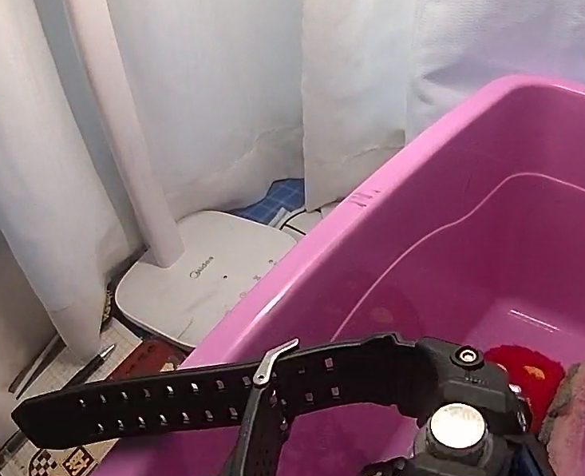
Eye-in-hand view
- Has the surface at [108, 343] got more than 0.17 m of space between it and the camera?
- Yep.
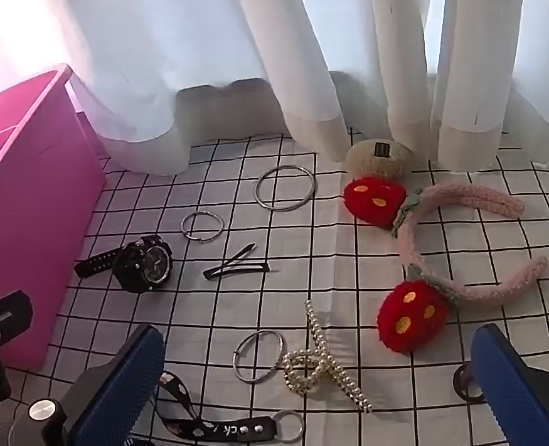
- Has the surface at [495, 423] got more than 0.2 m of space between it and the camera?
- Yep.
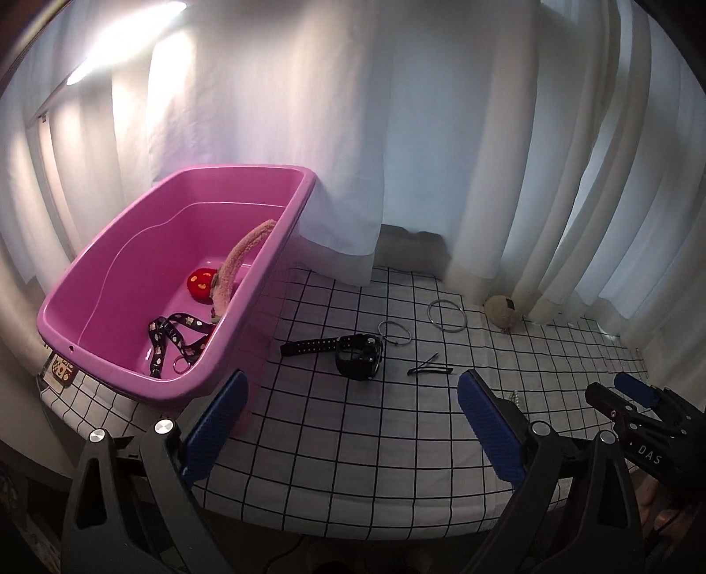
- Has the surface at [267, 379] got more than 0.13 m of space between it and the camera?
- Yep.
